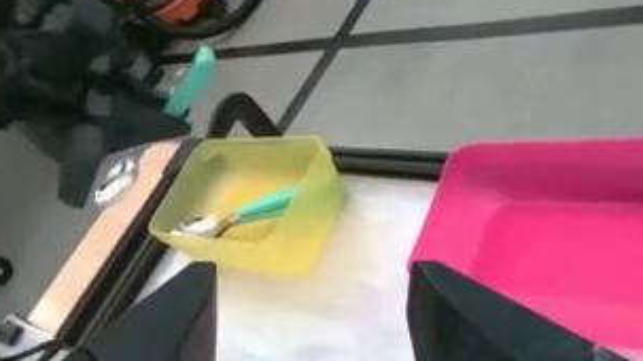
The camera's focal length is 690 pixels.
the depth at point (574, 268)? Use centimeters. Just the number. 50.9
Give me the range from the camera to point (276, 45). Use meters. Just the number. 2.797
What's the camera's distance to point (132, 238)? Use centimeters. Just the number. 80.0
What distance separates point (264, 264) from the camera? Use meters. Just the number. 0.647
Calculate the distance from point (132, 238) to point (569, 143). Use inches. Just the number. 20.0
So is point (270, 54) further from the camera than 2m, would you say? yes
